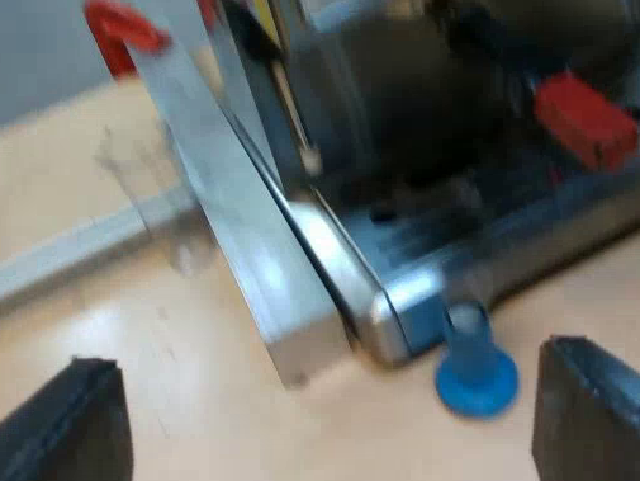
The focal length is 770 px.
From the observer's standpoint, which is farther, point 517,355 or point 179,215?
point 179,215

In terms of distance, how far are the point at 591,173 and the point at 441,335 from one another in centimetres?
14.3

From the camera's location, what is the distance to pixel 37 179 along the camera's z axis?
0.75 m

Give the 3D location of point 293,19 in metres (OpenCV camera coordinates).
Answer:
(-0.012, -0.101, 0.352)

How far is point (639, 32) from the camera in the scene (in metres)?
0.59

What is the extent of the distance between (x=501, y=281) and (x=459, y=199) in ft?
0.20

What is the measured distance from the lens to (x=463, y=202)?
1.681 ft

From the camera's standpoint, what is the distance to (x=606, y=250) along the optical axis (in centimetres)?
52.9

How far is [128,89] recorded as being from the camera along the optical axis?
830 millimetres

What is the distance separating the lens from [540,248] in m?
0.49

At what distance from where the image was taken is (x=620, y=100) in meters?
0.54

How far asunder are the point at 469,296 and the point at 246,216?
174mm

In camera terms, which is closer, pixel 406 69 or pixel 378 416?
pixel 378 416

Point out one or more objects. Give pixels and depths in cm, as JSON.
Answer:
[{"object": "blue tamper", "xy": [475, 368], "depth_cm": 44.9}]

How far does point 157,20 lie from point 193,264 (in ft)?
1.04

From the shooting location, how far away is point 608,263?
52.2cm

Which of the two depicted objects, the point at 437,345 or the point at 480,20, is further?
the point at 437,345

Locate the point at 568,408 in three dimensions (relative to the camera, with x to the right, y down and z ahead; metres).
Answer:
(0.034, 0.023, 0.105)
